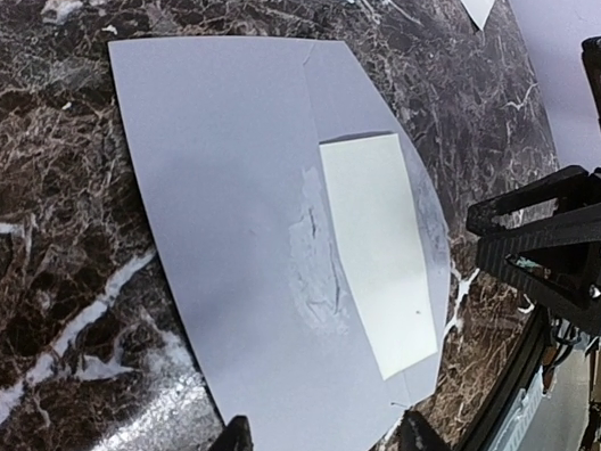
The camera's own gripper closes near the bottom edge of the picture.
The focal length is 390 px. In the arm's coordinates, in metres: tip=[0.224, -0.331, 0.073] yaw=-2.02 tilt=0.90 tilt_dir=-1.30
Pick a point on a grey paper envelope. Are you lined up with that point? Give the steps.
Grey paper envelope: at (228, 116)
Spot straight below the gripper: (214, 382)
Offset right in the picture ≈ 0.005 m
Offset up in the picture ≈ 0.105 m
Picture right, in the arm's axes = (cos(yaw), sin(yaw)) = (cos(-2.02), sin(-2.02)) = (-0.434, -0.901)
Picture up, in the arm's axes = (-sin(yaw), cos(yaw)) = (0.901, -0.434)
Move = offset right · picture right + offset up · picture up = 0.005 · (-0.434, -0.901) + 0.105 · (0.901, -0.434) = (0.092, -0.050) m
New position = tip + move = (0.224, -0.331) + (0.092, -0.050) = (0.316, -0.381) m
Distance to move = √(0.092² + (-0.050)²) = 0.105 m
Lined up (within 0.02 m)? 0.105 ≥ 0.02, so no
